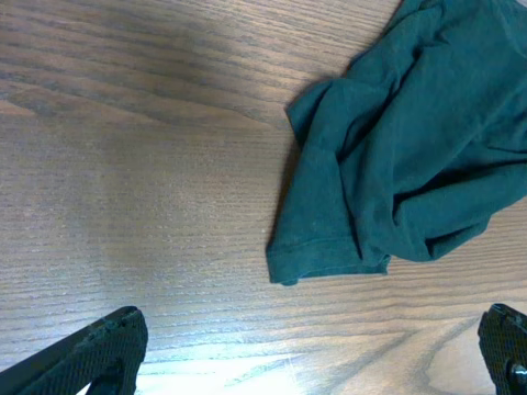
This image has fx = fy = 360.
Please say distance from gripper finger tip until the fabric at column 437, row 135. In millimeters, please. 303 millimetres
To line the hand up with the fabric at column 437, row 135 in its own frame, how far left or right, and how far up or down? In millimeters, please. 122 millimetres right, then 28 millimetres down
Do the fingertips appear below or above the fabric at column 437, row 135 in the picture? below
